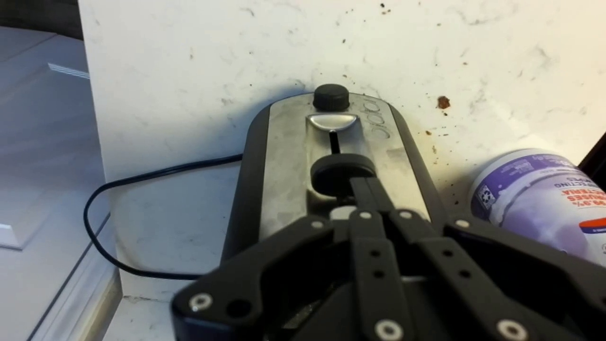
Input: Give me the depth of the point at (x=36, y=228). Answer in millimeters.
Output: About 568 mm.
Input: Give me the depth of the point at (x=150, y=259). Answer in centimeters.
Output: Estimated at 44.1 cm.
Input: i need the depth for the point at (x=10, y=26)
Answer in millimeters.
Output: That's 1095 mm.
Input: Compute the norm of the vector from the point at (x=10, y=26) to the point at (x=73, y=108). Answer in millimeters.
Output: roughly 543 mm
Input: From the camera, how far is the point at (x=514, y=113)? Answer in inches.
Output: Roughly 12.6 in.
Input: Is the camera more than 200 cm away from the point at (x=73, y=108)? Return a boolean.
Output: False
